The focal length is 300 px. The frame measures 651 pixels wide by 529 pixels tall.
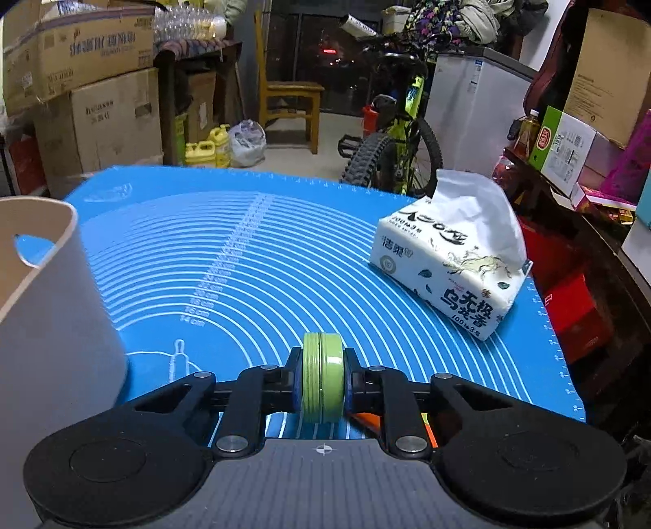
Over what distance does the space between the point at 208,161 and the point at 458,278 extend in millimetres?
1292

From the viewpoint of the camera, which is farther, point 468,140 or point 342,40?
point 342,40

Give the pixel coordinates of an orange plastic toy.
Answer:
(361, 419)

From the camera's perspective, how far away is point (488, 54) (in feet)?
2.548

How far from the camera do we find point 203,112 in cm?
123.1

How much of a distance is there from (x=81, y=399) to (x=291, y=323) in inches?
6.23

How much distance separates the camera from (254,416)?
68mm

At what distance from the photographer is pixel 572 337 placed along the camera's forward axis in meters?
0.525

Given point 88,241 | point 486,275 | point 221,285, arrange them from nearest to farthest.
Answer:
1. point 486,275
2. point 221,285
3. point 88,241

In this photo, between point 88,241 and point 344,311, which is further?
point 88,241

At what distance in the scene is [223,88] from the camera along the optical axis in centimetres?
136.5

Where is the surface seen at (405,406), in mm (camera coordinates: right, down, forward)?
(21, 31, 73)

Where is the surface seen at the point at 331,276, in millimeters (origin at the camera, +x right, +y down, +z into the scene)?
(6, -8, 274)

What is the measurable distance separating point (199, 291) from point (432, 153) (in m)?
1.157

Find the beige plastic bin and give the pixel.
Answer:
[49, 285]

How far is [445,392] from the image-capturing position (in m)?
0.078

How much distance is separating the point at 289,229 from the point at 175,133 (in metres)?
1.032

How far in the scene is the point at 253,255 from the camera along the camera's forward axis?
0.284 metres

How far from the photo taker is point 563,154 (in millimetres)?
583

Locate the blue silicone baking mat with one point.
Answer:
(252,260)
